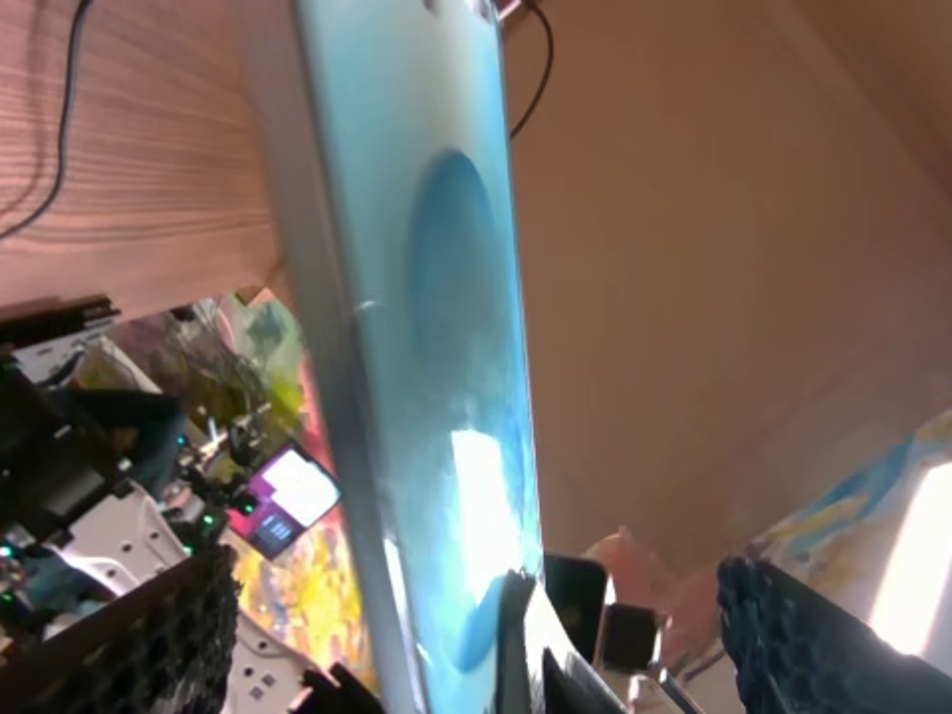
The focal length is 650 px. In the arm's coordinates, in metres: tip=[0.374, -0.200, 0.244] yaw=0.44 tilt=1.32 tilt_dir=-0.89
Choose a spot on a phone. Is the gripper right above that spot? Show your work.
Phone: at (423, 340)
Where the gripper would land: (425, 525)
Error right in the image ≈ 0.018 m
Error up in the image ≈ -0.001 m
Image right, in the arm's axes = (cos(yaw), sin(yaw)) = (cos(0.44), sin(0.44)) = (0.905, 0.426)
Image up, in the arm's axes = (-sin(yaw), cos(yaw)) = (-0.426, 0.905)
Move = error right × image right + error up × image up = 0.018 × (0.905, 0.426) + (-0.001) × (-0.426, 0.905) = (0.017, 0.007) m
Goal = tip + move = (0.374, -0.200) + (0.017, 0.007) = (0.391, -0.193) m
Length of the move = √(0.017² + 0.007²) = 0.018 m
Lined up (within 0.02 m)? 0.018 < 0.02, so yes
